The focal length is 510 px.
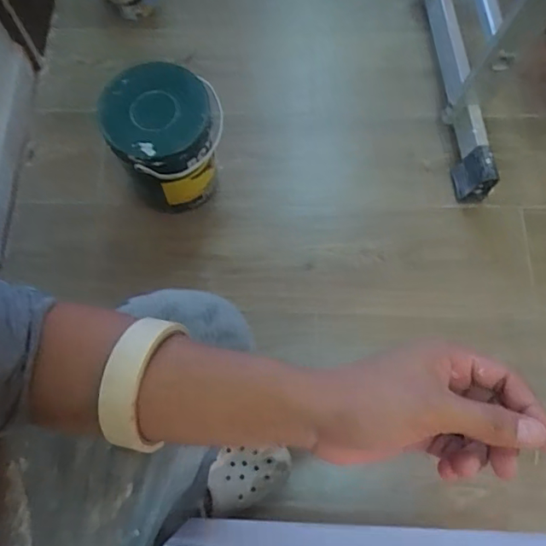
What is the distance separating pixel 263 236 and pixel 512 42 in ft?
1.71

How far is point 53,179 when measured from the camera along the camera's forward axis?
998 mm

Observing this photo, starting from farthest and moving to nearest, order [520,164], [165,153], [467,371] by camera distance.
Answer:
[520,164]
[165,153]
[467,371]

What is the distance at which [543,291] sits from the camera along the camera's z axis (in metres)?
0.91

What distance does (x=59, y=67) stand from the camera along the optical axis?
101.4 cm

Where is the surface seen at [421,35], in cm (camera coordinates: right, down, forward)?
(32.9, -52.8, 114.0)

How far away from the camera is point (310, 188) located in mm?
1009

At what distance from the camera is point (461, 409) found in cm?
28.8

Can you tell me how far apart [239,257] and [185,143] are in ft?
0.78

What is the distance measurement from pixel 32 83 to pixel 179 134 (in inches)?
16.32

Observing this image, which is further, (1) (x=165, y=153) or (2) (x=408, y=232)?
(2) (x=408, y=232)

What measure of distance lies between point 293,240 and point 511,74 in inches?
23.18

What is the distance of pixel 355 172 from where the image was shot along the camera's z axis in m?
1.02

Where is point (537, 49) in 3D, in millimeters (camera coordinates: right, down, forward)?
(612, -518, 1186)

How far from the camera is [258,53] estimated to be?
3.612ft

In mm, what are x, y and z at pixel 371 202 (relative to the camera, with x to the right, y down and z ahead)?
(190, -136, 990)

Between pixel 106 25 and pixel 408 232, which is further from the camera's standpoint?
pixel 106 25

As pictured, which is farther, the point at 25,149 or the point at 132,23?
the point at 132,23

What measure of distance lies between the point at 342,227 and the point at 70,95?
0.59 meters

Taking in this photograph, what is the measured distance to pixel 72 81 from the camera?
100.7cm

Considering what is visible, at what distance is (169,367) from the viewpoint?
346 millimetres

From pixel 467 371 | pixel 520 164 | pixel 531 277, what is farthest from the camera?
pixel 520 164

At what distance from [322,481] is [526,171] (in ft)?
2.32
